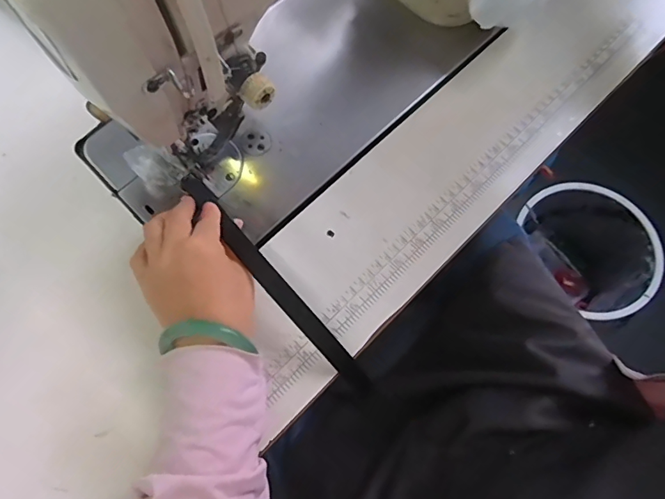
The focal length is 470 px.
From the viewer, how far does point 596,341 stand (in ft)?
1.745

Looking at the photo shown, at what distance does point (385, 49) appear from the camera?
0.457m

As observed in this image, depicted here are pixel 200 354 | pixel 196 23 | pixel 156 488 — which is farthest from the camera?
pixel 200 354

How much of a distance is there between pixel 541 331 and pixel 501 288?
0.224 ft

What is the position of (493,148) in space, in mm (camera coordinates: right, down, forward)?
(141, -88, 410)

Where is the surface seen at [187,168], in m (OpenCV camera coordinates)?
(-0.121, -0.067, 0.390)

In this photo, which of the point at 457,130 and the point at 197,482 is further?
the point at 457,130

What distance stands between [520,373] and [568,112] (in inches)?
10.62

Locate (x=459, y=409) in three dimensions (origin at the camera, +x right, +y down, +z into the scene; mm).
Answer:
(138, 174, 510)

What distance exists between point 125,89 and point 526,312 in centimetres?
47.8

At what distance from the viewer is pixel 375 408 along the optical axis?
1.818ft

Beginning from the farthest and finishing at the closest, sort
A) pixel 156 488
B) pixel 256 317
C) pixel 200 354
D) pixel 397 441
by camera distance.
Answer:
pixel 397 441
pixel 256 317
pixel 200 354
pixel 156 488

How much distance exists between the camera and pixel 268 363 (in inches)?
13.68

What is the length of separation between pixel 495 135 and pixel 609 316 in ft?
1.883

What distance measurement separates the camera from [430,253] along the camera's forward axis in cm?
37.9

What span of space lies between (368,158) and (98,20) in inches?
9.51

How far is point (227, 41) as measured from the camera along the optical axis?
0.266 metres

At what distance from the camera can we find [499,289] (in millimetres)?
571

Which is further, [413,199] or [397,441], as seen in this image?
[397,441]

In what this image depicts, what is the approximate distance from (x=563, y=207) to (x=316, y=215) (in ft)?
2.644

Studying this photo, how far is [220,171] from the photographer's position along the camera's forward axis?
0.401 m

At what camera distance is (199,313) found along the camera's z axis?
298mm
